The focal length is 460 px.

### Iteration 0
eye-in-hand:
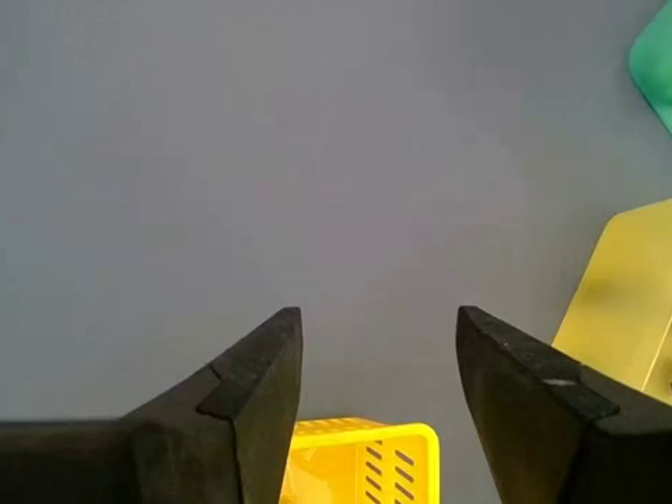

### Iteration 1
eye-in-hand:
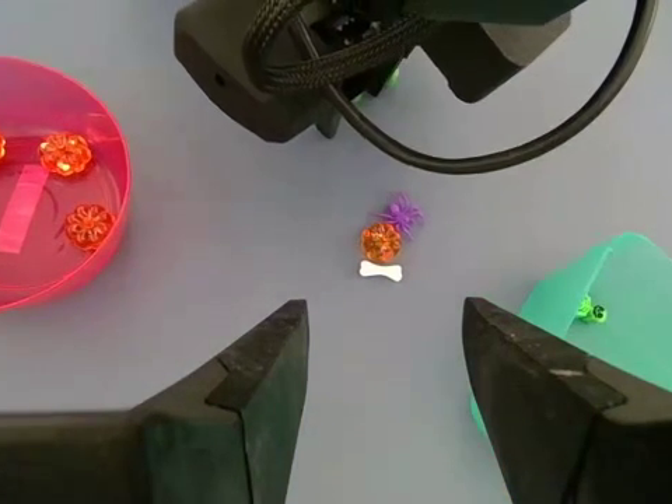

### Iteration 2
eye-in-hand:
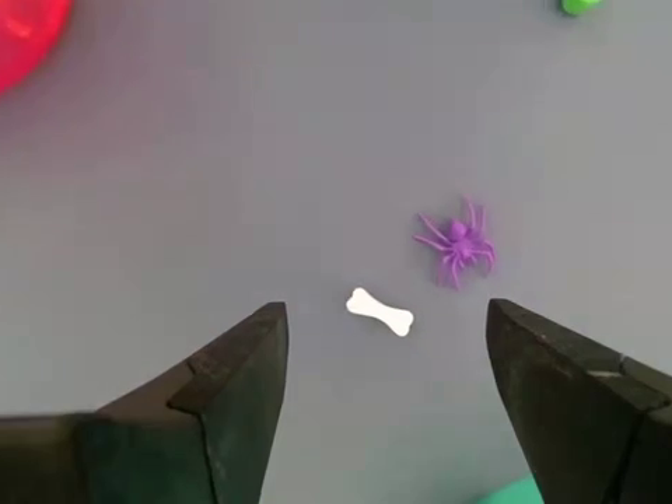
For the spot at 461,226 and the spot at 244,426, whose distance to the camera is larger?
The spot at 461,226 is more distant.
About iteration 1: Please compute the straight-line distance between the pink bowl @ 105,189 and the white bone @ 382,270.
My estimate is 15.9 cm.
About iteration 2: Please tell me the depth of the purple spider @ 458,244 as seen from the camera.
17.2 cm from the camera.
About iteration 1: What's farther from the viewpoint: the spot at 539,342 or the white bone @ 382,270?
The white bone @ 382,270 sits farther back.
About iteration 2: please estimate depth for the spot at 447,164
Roughly 17.2 cm.
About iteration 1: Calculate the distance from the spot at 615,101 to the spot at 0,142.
41.3 cm
